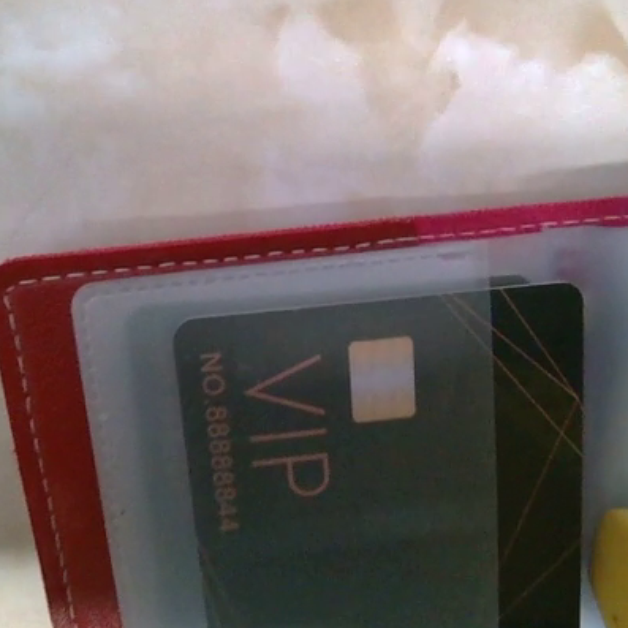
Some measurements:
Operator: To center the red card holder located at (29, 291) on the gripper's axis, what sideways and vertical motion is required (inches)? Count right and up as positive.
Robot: [-1.4, +1.4]
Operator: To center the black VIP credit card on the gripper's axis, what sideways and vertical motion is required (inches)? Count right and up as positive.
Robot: [+0.5, +0.7]
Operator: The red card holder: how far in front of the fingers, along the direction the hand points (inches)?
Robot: 0.3
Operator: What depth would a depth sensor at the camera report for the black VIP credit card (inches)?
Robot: 3.3
